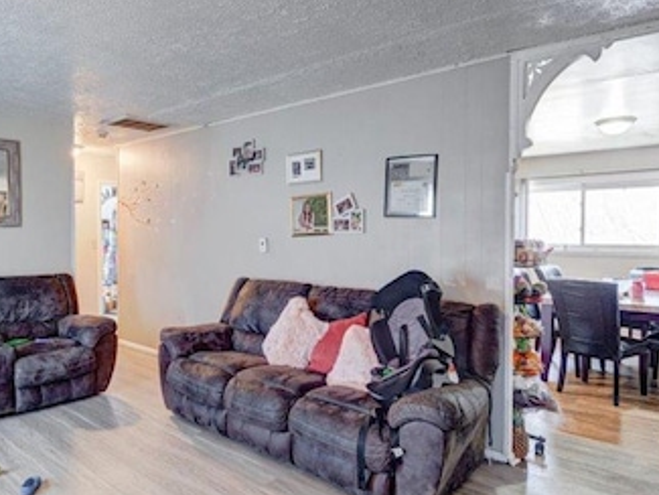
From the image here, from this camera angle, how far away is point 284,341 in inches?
136

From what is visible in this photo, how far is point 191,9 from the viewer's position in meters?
2.34

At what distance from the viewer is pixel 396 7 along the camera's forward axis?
244cm

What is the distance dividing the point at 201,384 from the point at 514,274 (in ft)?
6.77

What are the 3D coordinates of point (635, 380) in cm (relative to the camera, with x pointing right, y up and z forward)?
(267, -117, 506)

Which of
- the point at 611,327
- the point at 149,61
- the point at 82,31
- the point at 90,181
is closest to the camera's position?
the point at 82,31

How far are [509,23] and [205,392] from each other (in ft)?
9.03

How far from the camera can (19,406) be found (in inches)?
136

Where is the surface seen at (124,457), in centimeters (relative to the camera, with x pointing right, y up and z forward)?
(-124, -124, 295)

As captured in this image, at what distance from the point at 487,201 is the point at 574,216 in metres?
4.59

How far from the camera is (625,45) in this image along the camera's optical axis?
3.09 meters

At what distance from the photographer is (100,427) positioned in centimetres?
337

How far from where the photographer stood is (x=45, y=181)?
4484 millimetres

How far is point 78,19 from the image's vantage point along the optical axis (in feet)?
7.68

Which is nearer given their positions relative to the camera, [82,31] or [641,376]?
[82,31]

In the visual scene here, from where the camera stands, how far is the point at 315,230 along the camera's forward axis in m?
4.04

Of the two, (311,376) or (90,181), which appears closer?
(311,376)

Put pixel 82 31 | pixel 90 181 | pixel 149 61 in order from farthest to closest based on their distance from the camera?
pixel 90 181
pixel 149 61
pixel 82 31

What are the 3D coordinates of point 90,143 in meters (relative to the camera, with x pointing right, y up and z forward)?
(-2.81, 1.22, 5.52)

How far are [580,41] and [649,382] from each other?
3319 mm

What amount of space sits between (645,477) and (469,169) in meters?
1.93

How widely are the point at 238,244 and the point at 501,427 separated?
2.52 meters

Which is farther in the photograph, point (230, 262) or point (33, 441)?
point (230, 262)
